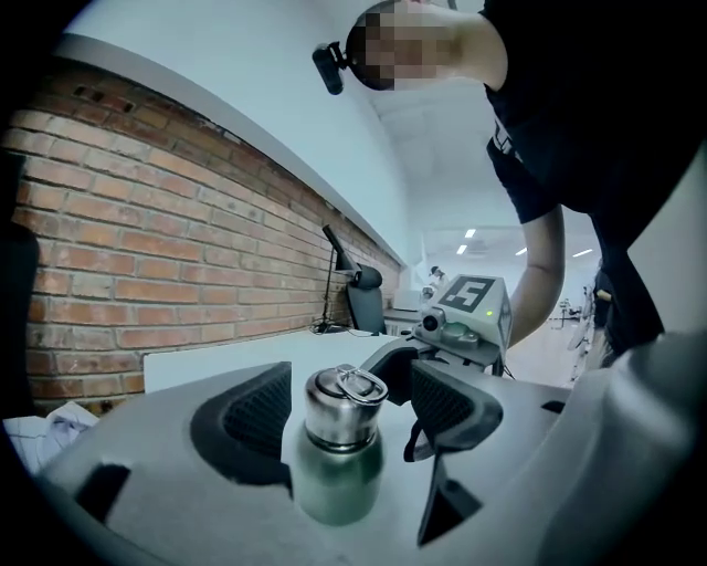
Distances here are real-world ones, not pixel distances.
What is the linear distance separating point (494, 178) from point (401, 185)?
5.481 feet

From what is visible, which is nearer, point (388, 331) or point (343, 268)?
point (343, 268)

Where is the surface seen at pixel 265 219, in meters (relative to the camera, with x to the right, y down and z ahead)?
(-0.347, -0.243, 0.579)

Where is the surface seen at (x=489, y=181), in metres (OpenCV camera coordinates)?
(2.256, -1.680, 2.085)

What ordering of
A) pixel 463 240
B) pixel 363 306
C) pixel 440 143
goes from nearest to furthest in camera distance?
pixel 363 306
pixel 440 143
pixel 463 240

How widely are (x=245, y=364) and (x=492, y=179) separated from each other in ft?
11.916

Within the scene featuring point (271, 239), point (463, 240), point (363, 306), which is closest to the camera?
point (271, 239)

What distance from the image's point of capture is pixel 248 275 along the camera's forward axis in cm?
52.7

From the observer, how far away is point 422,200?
265.9 cm

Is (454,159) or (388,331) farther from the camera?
(454,159)

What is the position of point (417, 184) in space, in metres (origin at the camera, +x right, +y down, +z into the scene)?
(1.113, -1.765, 2.649)

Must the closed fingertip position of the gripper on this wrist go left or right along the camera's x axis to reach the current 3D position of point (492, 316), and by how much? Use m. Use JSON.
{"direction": "right", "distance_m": 0.120}

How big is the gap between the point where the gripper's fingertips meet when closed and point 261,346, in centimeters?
53.7

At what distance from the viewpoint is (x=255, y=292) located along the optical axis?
0.556m

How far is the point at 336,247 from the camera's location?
2.669ft

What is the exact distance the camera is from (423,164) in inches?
88.88

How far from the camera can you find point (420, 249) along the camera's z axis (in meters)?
2.873

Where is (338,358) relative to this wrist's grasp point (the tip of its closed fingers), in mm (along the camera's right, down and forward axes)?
(-61, 194, 397)

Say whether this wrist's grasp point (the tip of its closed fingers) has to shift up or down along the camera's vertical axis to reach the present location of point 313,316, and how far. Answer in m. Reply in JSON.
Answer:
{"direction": "down", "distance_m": 0.131}

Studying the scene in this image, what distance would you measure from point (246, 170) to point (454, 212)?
2.993m

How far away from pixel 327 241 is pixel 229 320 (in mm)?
660

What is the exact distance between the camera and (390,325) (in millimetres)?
1435

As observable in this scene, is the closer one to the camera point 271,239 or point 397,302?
point 271,239

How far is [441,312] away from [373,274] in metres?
1.085

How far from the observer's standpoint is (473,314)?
0.476 ft

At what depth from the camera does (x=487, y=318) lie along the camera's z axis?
0.131 m

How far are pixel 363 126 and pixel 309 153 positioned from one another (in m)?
0.890
